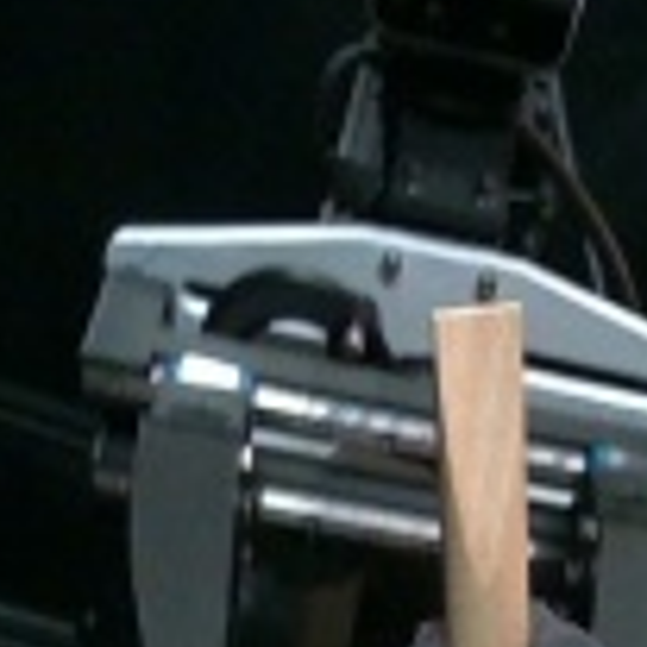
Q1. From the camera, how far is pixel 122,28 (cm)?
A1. roughly 61.5 cm

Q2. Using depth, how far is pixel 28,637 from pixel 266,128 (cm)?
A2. roughly 26.6 cm

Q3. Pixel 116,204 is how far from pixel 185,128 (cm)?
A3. roughly 5.8 cm

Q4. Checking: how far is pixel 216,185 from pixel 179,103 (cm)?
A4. roughly 4.2 cm

